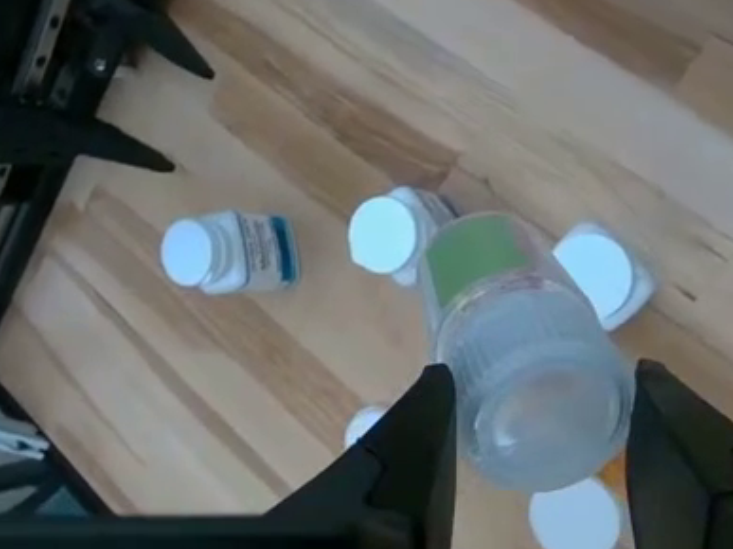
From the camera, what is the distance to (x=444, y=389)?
0.094 meters

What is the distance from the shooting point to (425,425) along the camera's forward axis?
0.263ft

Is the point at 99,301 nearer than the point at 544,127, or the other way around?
the point at 544,127

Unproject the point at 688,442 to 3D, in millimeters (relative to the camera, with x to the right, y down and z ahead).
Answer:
(39, 20, 69)

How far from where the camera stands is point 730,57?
0.989 ft

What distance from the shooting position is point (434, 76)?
38.8 centimetres

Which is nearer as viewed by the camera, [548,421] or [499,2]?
[548,421]

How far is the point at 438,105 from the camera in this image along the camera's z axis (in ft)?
1.270

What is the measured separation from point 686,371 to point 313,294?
24.6 centimetres

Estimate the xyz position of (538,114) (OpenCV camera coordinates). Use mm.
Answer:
(102, -94, 354)

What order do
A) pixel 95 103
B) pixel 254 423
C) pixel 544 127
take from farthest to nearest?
pixel 95 103, pixel 254 423, pixel 544 127

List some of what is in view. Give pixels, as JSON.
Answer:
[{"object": "clear medicine bottle", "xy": [519, 351]}]

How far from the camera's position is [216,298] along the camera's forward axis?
48.1 cm

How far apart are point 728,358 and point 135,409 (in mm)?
442

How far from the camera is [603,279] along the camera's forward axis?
25.8cm

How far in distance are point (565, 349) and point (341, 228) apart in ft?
1.095

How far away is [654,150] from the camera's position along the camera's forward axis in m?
0.322

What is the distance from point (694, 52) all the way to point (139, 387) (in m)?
0.464
